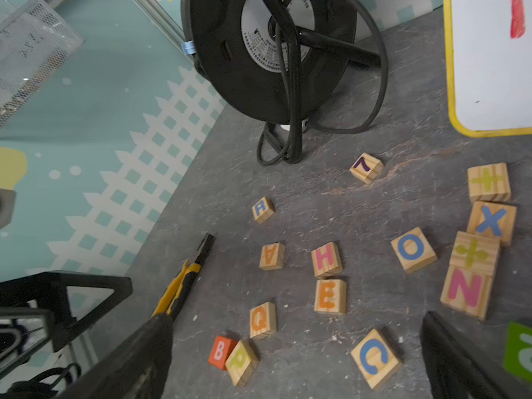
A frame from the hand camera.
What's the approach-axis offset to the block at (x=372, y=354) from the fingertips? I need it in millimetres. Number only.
73
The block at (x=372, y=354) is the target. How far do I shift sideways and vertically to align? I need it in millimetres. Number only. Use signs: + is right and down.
64, 129
